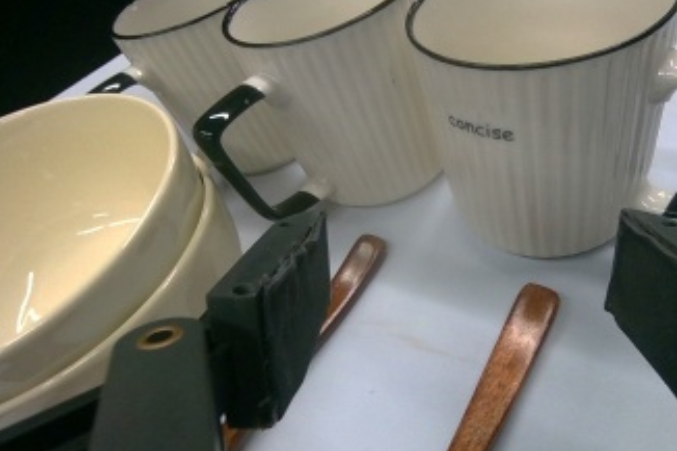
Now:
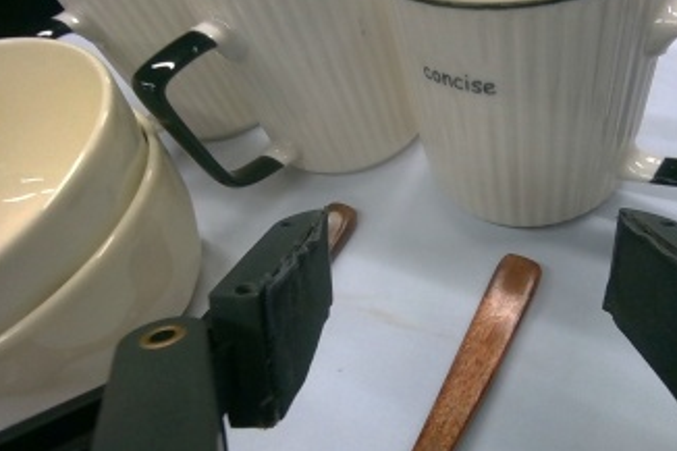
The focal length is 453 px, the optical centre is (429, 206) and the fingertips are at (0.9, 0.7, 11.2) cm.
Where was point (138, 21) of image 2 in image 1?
[194, 74]
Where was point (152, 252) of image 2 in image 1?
[206, 284]
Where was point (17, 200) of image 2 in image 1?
[88, 233]
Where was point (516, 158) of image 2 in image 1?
[533, 196]
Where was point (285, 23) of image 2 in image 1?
[324, 77]
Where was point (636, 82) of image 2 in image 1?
[643, 126]
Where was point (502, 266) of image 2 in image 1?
[522, 294]
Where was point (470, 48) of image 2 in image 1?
[490, 102]
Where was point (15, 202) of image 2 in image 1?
[85, 235]
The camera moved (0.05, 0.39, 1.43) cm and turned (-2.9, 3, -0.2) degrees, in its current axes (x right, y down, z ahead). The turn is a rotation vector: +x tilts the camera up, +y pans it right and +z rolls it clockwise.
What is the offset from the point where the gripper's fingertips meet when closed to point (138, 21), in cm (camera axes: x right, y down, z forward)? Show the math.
In image 1: (194, 74)
Lens distortion: small
Without the rotation = (194, 74) rotated by (2.9, -3, 0.2) degrees = (159, 43)
Parallax in y = 43 - 21 = 22 px
Pixels from centre = 43 - 206 = -163 px
Depth = (focal length * move down - pixels from centre * move ahead) / parallax = (453 * 0.39 - (-163) * 1.43) / 22 = (176.67 - (-233.09)) / 22 = 409.76 / 22 = 18.6 cm
Right of the camera ~ -12.1 cm
Down from the camera ~ -7.7 cm
From the fingertips = (right, down, depth) - fingertips = (-12.1, -7.7, 18.6) - (0.9, 0.7, 11.2) = (-13.0, -8.4, 7.4) cm
Is that point where the fingertips would close? no
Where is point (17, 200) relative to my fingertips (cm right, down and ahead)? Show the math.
In image 1: (88, 233)
Lens distortion: small
Without the rotation = (88, 233) rotated by (2.9, -3, 0.2) degrees = (50, 209)
Parallax in x = 50 - 17 = 33 px
Pixels from centre = 50 - 429 = -379 px
Depth = (focal length * move right - pixels from centre * move ahead) / parallax = (453 * 0.05 - (-379) * 1.43) / 33 = (22.65 - (-541.97)) / 33 = 564.62 / 33 = 17.1 cm
Right of the camera ~ -15.7 cm
Down from the camera ~ -0.2 cm
From the fingertips = (right, down, depth) - fingertips = (-15.7, -0.2, 17.1) - (0.9, 0.7, 11.2) = (-16.6, -0.9, 5.9) cm
Is that point where the fingertips would close? no
